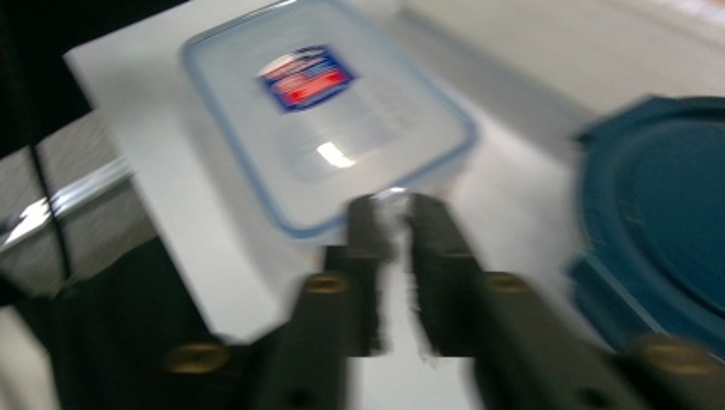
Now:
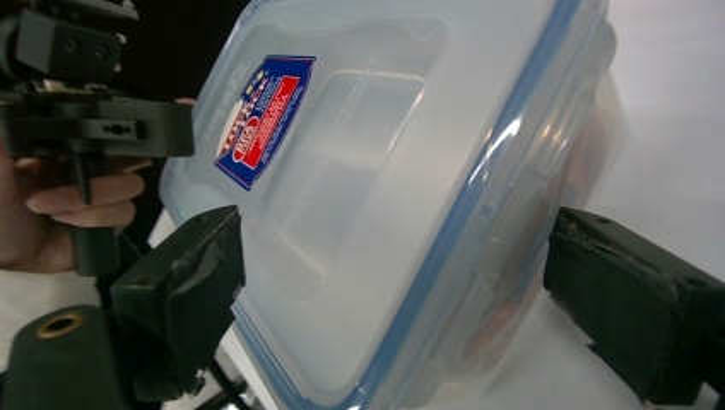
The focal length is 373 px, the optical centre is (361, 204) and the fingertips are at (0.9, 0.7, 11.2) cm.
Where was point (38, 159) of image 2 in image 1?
out of view
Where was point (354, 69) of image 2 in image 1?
[372, 104]
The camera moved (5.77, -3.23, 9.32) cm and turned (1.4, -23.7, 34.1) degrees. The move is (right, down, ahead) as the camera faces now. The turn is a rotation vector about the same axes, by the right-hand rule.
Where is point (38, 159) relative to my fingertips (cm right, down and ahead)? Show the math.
Match in image 1: out of view, so can't triangulate
Depth by eye ~ 19.8 cm
Right of the camera ~ -17.4 cm
Down from the camera ~ -2.4 cm
From the fingertips = (right, down, depth) - fingertips = (-17.4, -2.4, 19.8) - (0.9, 0.7, 11.2) = (-18.3, -3.1, 8.6) cm
Between the fingers? no
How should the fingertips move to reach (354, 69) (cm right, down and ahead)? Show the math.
Match in image 1: (372, 104)
Lens distortion: small
With the camera's turn undone = (372, 104) rotated by (-1.4, 23.7, -34.1) degrees = (465, 72)
Parallax in x = 465 - 354 = 111 px
Pixels from centre = 465 - 361 = 104 px
Depth = (focal length * move right - pixels from centre * move ahead) / parallax = (373 * 5.77 - 104 * 9.32) / 111 = (2152.21 - 969.28) / 111 = 1182.93 / 111 = 10.7 cm
Right of the camera = (x - centre x) * depth / focal length = (354 - 361) * 10.7 / 373 = -0.2 cm
Down from the camera = (y - centre y) * depth / focal length = (69 - 204) * 10.7 / 373 = -3.9 cm
From the fingertips = (right, down, depth) - fingertips = (-0.2, -3.9, 10.7) - (0.9, 0.7, 11.2) = (-1.1, -4.6, -0.5) cm
Between the fingers? no
